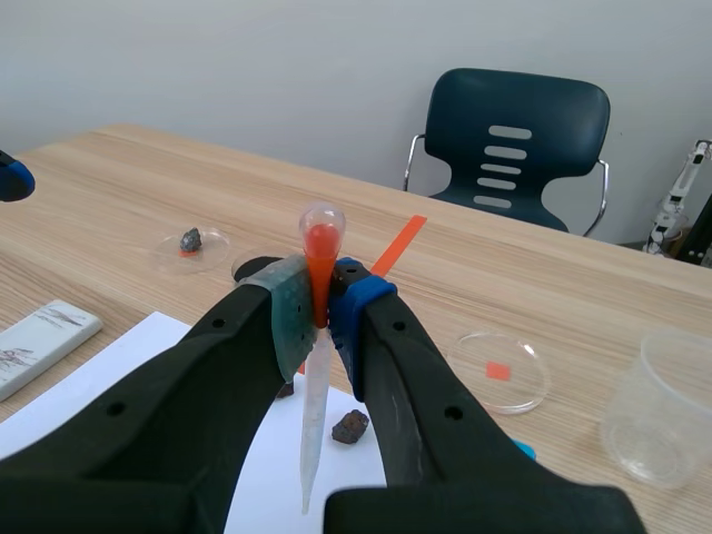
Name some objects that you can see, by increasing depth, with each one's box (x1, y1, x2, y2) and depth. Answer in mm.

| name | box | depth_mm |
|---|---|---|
| blue plastic object | [328, 258, 397, 402] | 107 |
| clear plastic cup | [601, 329, 712, 487] | 291 |
| white paper sheet | [0, 313, 385, 534] | 298 |
| brown rock | [332, 409, 369, 444] | 328 |
| brown rock | [276, 383, 294, 398] | 367 |
| clear petri dish | [447, 332, 551, 415] | 401 |
| orange strip | [486, 362, 511, 382] | 403 |
| black round object | [234, 256, 284, 283] | 506 |
| clear petri dish | [151, 227, 229, 275] | 516 |
| gray rock | [180, 227, 202, 253] | 517 |
| orange strip | [370, 215, 427, 277] | 530 |
| clear petri dish | [231, 245, 304, 283] | 537 |
| dark blue chair | [404, 69, 610, 236] | 1163 |

